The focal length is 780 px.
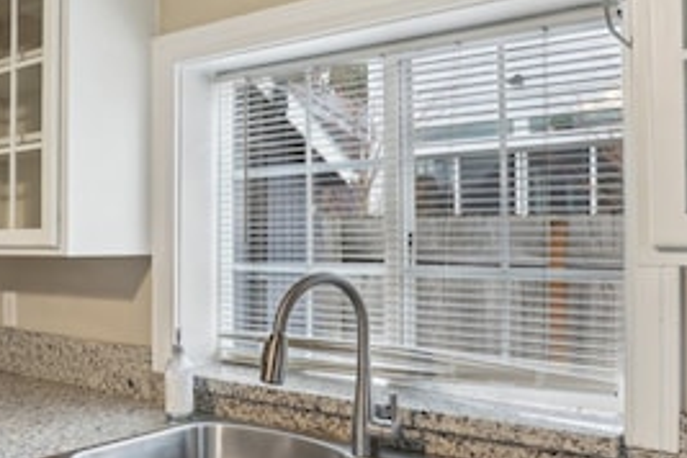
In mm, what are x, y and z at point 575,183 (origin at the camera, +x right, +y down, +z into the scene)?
(475, -94, 1721)

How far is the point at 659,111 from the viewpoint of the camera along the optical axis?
1.15m

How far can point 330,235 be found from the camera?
206 centimetres

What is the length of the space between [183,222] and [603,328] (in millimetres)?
1100

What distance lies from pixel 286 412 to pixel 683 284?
2.95ft

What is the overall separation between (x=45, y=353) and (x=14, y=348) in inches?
7.3

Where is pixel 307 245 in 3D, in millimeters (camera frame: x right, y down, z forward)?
(-106, 45, 2107)

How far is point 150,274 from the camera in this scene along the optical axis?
2200mm

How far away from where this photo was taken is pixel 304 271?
211 cm

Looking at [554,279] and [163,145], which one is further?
[163,145]

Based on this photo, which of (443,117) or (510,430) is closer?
(510,430)

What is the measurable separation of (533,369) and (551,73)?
2.07 ft

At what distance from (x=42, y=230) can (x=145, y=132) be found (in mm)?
396

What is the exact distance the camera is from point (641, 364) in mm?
1429

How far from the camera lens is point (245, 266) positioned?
7.32 feet

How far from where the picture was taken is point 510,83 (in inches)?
70.4

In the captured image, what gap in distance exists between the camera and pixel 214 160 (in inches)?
88.5

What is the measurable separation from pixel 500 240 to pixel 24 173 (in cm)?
126

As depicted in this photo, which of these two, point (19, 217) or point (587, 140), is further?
point (19, 217)

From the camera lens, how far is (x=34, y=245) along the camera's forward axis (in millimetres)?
2014

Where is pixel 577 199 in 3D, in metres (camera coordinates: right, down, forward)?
(0.48, -0.06, 1.72)
